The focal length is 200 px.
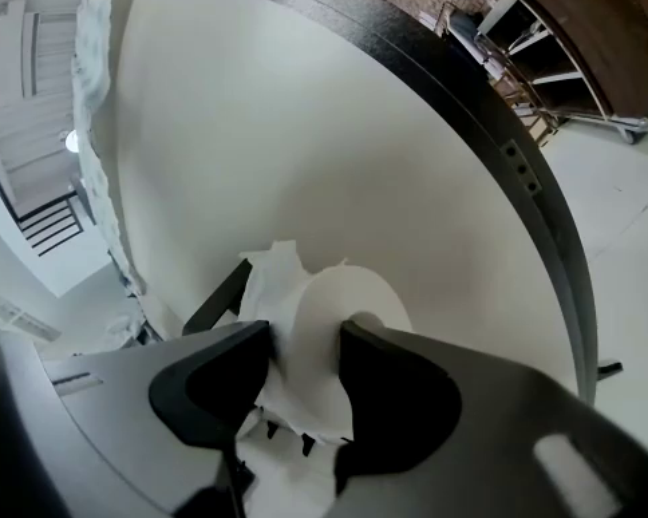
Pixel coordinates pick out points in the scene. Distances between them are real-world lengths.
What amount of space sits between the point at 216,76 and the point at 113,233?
717 mm

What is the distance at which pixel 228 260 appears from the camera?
251 millimetres

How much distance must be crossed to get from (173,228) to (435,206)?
35.0cm

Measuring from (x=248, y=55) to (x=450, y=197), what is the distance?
175 millimetres

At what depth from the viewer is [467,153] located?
9.7cm

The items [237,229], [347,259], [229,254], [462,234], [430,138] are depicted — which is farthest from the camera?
[229,254]

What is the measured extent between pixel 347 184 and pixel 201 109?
0.500ft

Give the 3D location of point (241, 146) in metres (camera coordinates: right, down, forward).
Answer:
(-0.069, -0.094, 0.144)

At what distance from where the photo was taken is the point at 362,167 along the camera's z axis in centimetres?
12.5

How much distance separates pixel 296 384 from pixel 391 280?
11.1 cm

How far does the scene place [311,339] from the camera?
0.106 metres

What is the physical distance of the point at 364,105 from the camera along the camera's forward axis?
0.329 feet

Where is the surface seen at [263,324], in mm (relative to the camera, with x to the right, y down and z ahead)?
(-32, 36, 105)

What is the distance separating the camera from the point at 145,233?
0.351 meters

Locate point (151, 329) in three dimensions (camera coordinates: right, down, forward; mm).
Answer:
(-1957, 918, 1864)

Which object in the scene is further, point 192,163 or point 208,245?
point 208,245

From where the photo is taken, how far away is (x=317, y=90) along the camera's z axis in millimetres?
102

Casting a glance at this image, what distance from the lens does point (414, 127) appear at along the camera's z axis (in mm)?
99

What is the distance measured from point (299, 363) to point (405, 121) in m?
0.148

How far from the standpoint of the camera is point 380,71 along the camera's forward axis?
0.279 ft

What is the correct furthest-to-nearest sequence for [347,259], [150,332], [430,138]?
[150,332], [347,259], [430,138]

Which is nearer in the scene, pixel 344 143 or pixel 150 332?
pixel 344 143

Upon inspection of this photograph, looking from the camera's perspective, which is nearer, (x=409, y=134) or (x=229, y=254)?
(x=409, y=134)
